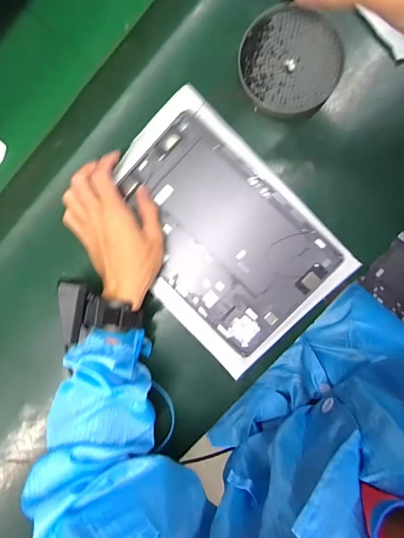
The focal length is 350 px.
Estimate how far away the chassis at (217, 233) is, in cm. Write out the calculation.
Endpoints: (142, 154), (296, 308)
Real size ≈ 25.9 cm
Size in the image = √((296 − 142)² + (308 − 154)²) = 218 px
Depth = focal length × real size / size in the image = 350 × 25.9 / 218 = 41.6 cm
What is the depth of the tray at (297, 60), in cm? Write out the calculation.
Endpoints: (291, 2), (291, 118)
Real size ≈ 12.9 cm
Size in the image = 118 − 2 = 116 px
Depth = focal length × real size / size in the image = 350 × 12.9 / 116 = 38.9 cm
